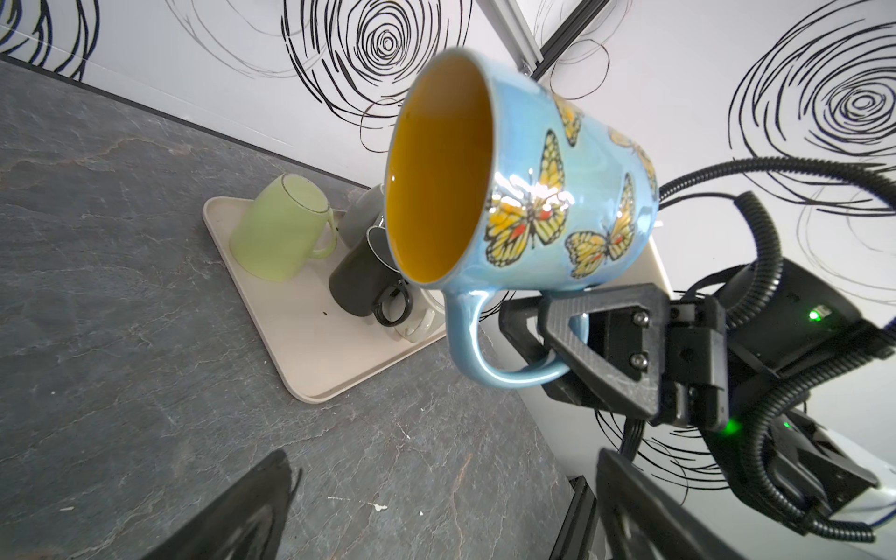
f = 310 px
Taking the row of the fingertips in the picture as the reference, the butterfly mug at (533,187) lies above it.
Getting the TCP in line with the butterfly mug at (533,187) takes 2.9 centimeters right and 6.7 centimeters up.
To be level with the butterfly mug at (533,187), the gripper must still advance 4.4 centimeters.
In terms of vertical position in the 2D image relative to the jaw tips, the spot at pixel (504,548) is further down.
